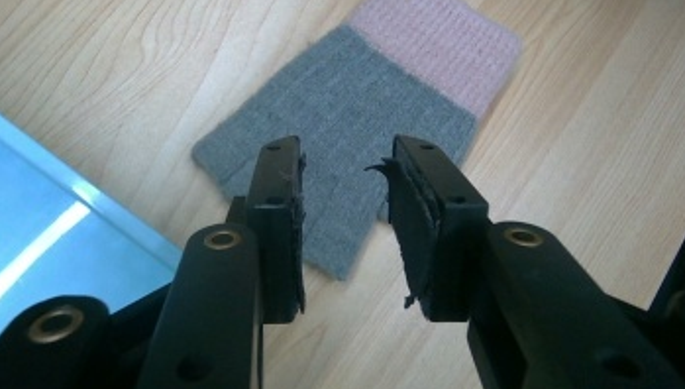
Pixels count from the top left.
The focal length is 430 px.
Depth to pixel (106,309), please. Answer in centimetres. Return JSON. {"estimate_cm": 6.1}
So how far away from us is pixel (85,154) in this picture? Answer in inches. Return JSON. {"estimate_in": 7.6}
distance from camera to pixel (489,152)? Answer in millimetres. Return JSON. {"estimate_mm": 223}
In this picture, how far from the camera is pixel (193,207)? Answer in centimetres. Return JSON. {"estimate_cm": 19.5}
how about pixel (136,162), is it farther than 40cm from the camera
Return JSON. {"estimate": false}
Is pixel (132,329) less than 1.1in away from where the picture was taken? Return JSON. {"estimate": false}
